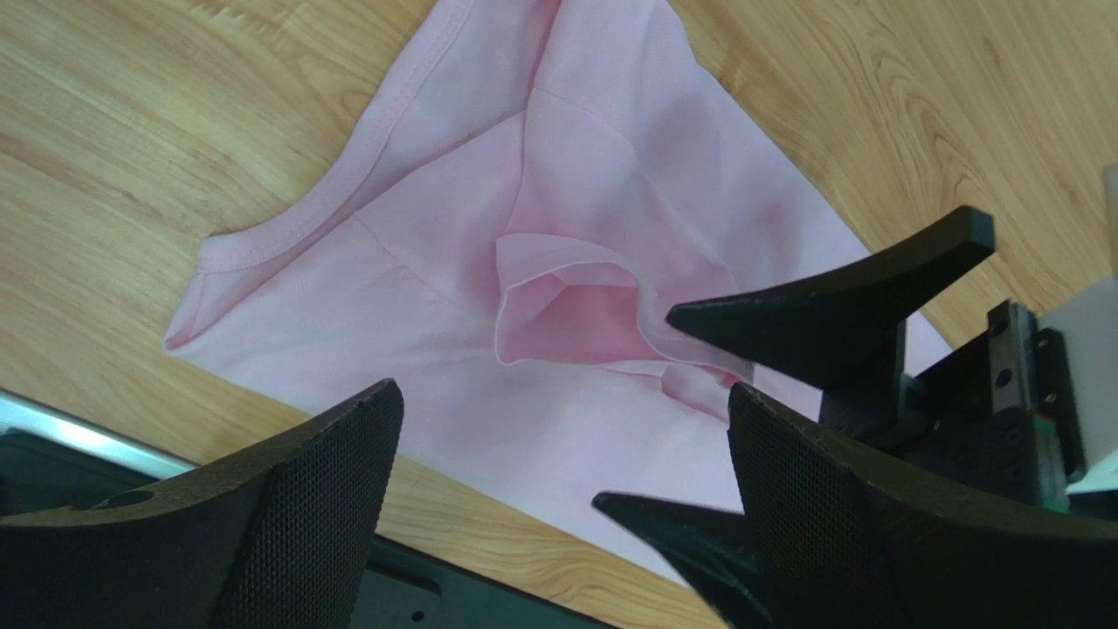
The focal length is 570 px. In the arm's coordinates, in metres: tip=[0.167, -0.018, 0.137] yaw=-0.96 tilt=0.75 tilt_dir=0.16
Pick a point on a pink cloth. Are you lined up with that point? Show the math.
Pink cloth: at (556, 193)
Going straight down, the gripper lands at: (459, 303)
Offset right in the image ≈ 0.048 m
Offset up in the image ≈ 0.052 m
Image right, in the arm's axes = (cos(yaw), sin(yaw)) = (cos(-0.96), sin(-0.96)) = (0.574, -0.819)
Image up, in the arm's axes = (-sin(yaw), cos(yaw)) = (0.819, 0.574)
Move = offset right · image right + offset up · image up = 0.048 · (0.574, -0.819) + 0.052 · (0.819, 0.574) = (0.070, -0.009) m
Target = tip + move = (0.167, -0.018) + (0.070, -0.009) = (0.237, -0.027) m
Length of the move = √(0.070² + (-0.009)²) = 0.071 m
Lined up (within 0.02 m)? 0.071 ≥ 0.02, so no
